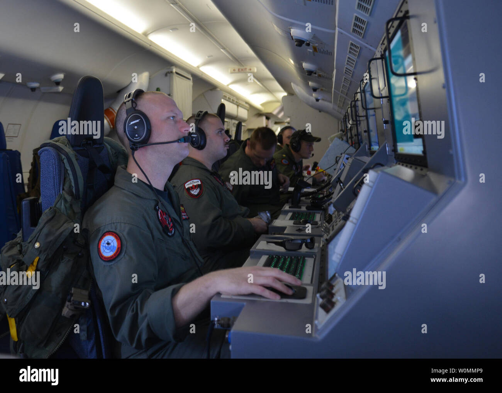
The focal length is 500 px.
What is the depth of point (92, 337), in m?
1.514
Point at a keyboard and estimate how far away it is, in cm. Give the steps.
Pixel: (287, 264)
Edges: (266, 260), (304, 268)
Size in the image = sqrt((304 - 266)^2 + (268 - 260)^2) = 39 px
True size ≈ 13.1 cm
Depth = focal length * true size / size in the image = 500 * 13.1 / 39 = 167.9 cm
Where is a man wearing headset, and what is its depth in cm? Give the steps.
Pixel: (159, 244)
Edges: (131, 93), (179, 356)
Size in the image = sqrt((179 - 131)^2 + (356 - 93)^2) = 267 px
True size ≈ 80.9 cm
Depth = focal length * true size / size in the image = 500 * 80.9 / 267 = 151.5 cm
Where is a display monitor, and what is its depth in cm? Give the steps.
Pixel: (404, 100)
Edges: (401, 22), (411, 163)
Size in the image = sqrt((411 - 401)^2 + (163 - 22)^2) = 141 px
True size ≈ 46.5 cm
Depth = focal length * true size / size in the image = 500 * 46.5 / 141 = 164.9 cm
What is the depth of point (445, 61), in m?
1.165
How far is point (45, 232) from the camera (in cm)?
140.6
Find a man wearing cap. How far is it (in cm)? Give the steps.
Pixel: (296, 156)
Edges: (289, 185), (304, 130)
Size in the image = sqrt((304 - 289)^2 + (185 - 130)^2) = 57 px
True size ≈ 53.6 cm
Depth = focal length * true size / size in the image = 500 * 53.6 / 57 = 470.2 cm
